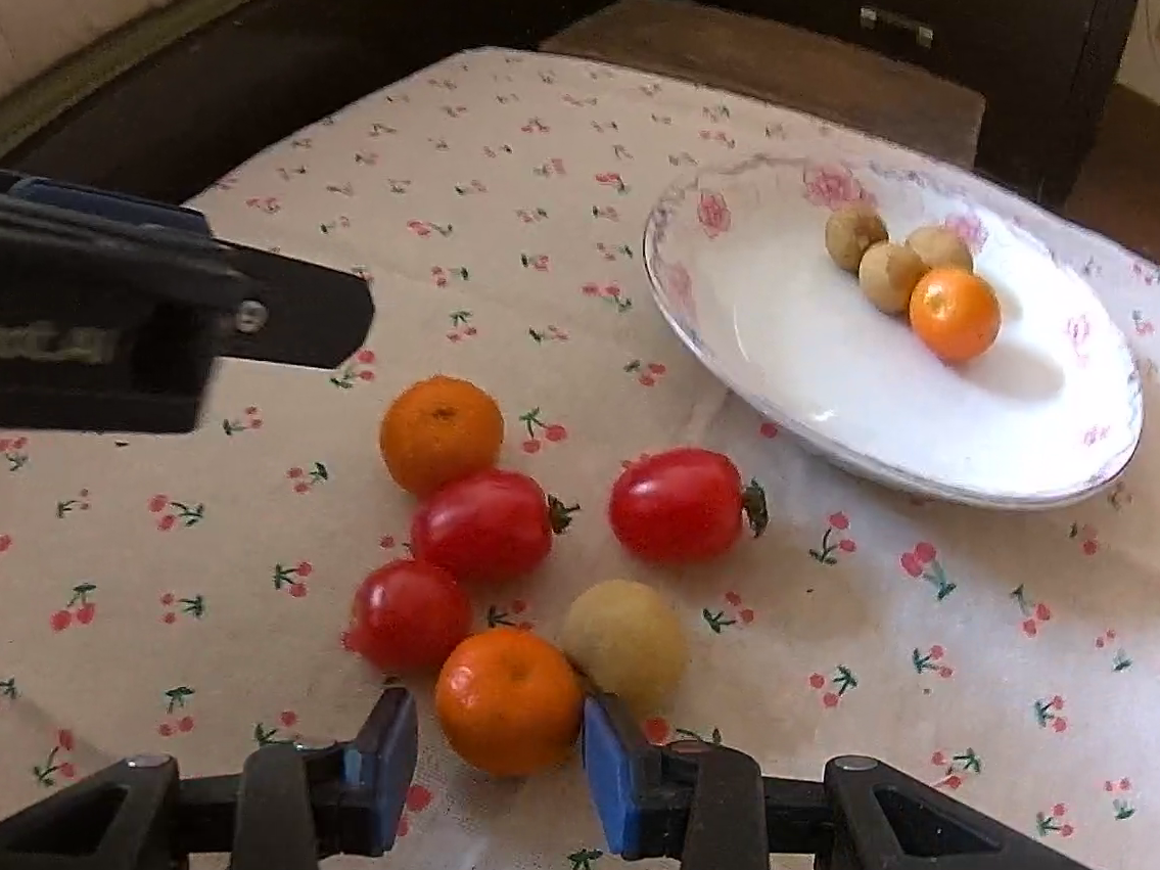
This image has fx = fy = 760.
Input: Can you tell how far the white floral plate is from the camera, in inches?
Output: I'd say 8.3 in.
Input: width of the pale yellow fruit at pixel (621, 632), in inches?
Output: Looks like 1.2 in.
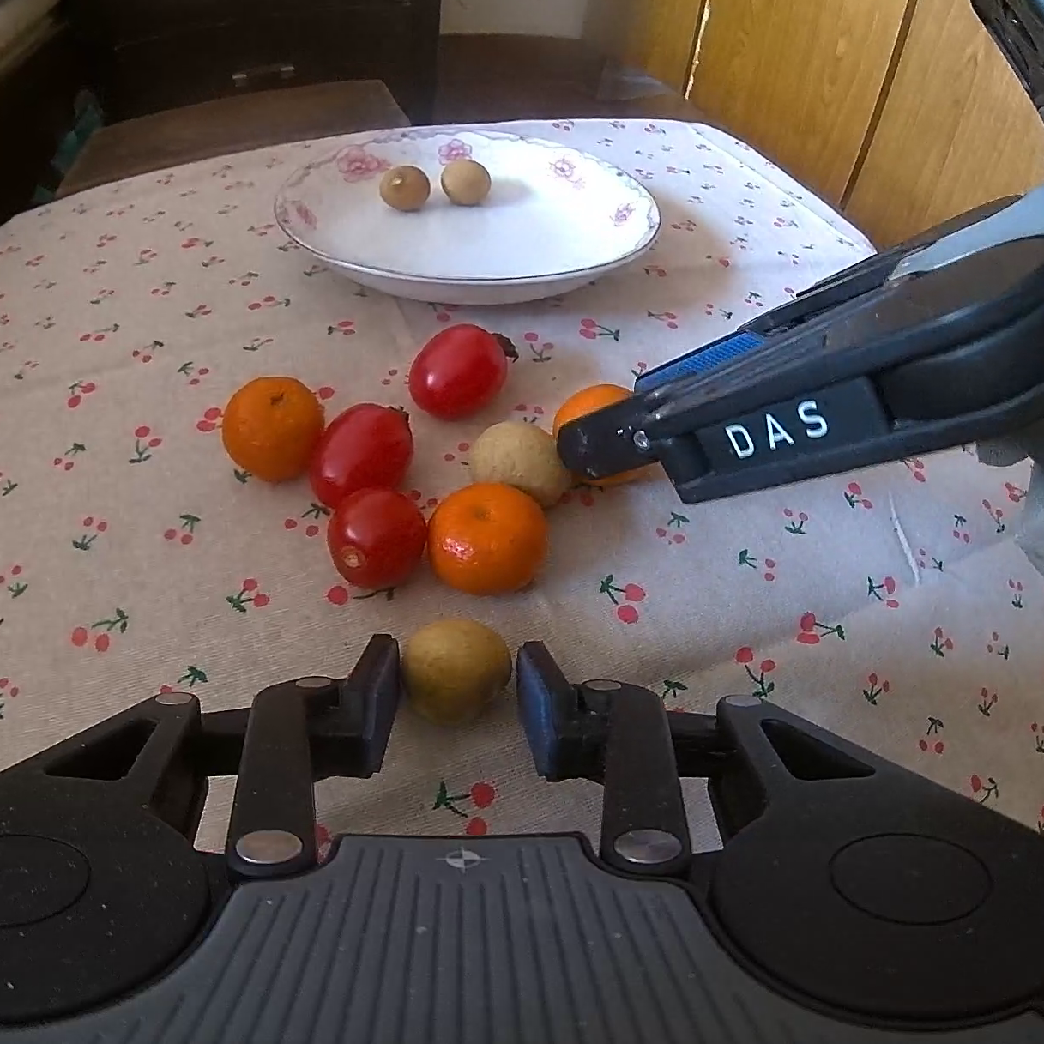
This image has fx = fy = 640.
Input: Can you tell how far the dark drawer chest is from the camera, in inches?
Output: I'd say 25.4 in.
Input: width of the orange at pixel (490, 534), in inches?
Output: Looks like 1.3 in.
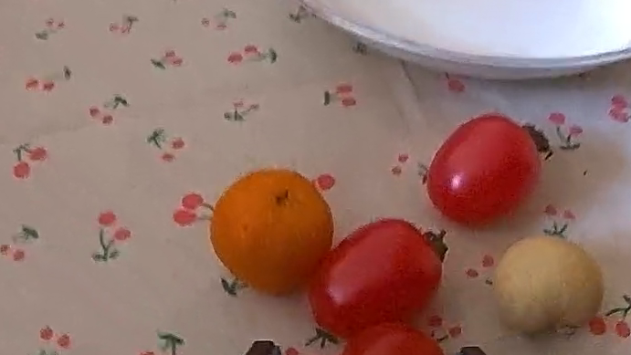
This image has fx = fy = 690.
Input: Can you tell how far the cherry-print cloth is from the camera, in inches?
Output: I'd say 10.0 in.
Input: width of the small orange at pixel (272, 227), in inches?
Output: Looks like 1.3 in.
